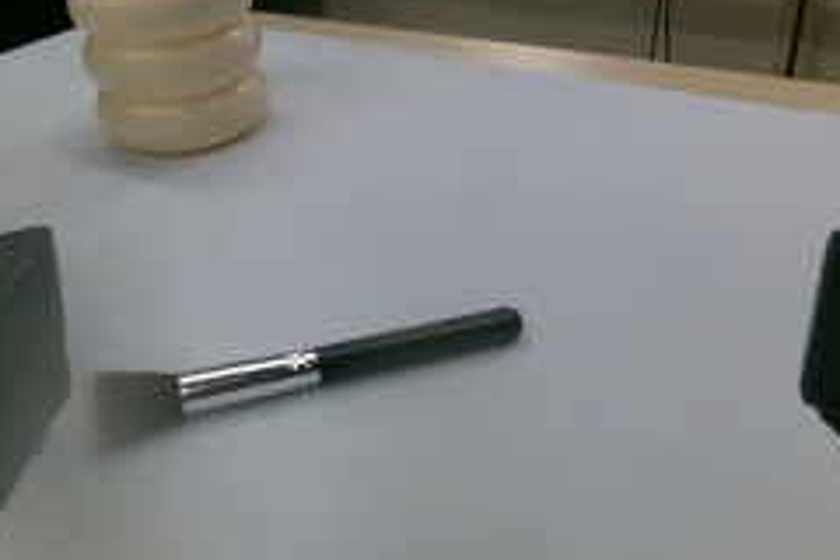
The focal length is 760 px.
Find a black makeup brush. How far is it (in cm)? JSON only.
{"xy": [313, 362], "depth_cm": 25.2}
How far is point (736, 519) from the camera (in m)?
0.196
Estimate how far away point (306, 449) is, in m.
0.230
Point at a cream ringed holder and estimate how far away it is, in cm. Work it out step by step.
Location: (169, 47)
Opposite edges: (88, 70), (252, 19)
Span in pixels = √((252 − 88)² + (70 − 19)²) = 172 px
Real span ≈ 9.3 cm
Depth = focal length × real span ÷ span in pixels = 760 × 9.3 ÷ 172 = 41.1 cm
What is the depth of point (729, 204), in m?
0.334
